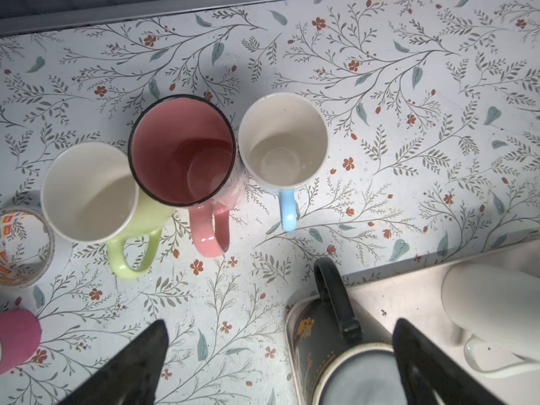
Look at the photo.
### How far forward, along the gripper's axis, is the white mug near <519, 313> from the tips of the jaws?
8.1 centimetres

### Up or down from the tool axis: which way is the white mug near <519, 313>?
Down

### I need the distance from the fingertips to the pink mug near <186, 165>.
24.4 centimetres

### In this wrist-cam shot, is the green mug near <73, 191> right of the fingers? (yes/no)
No

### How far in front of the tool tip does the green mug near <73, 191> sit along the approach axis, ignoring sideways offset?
13.8 centimetres

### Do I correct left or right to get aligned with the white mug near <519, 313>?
Right

